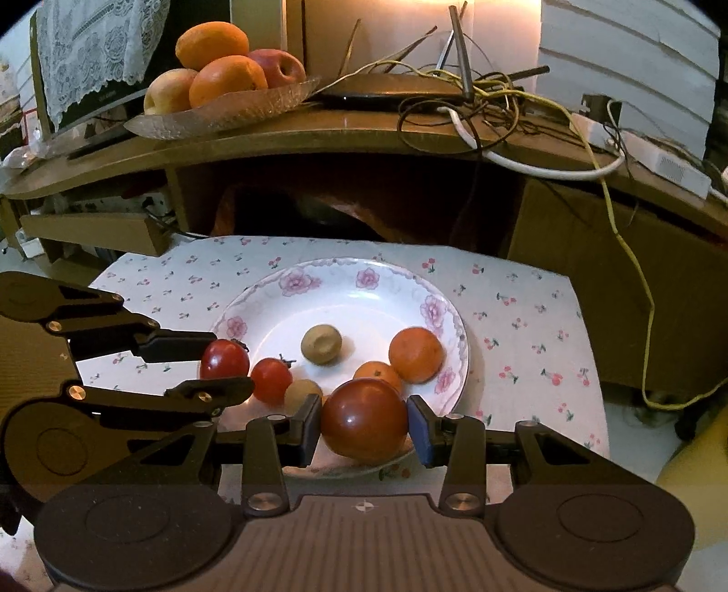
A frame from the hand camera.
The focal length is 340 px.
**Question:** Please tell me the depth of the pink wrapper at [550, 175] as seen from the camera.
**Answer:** This photo doesn't show any pink wrapper.

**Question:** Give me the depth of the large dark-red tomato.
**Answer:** 12.4 centimeters

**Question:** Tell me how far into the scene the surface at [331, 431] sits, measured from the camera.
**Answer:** 12.9 centimeters

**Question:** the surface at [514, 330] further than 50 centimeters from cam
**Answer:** no

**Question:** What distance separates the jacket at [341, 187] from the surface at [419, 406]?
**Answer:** I don't see any jacket in this image.

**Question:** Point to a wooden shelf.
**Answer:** [365, 133]

